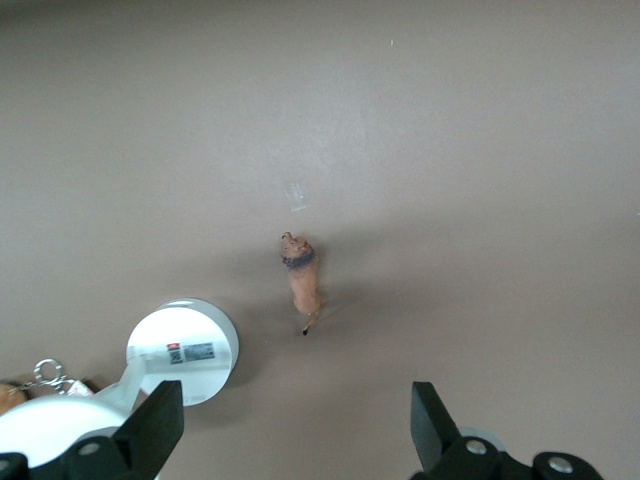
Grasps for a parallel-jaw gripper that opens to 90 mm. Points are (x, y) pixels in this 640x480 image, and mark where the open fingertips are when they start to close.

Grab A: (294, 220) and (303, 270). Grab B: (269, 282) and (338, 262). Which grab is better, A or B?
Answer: B

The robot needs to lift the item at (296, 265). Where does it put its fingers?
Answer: [[280, 281], [327, 272]]

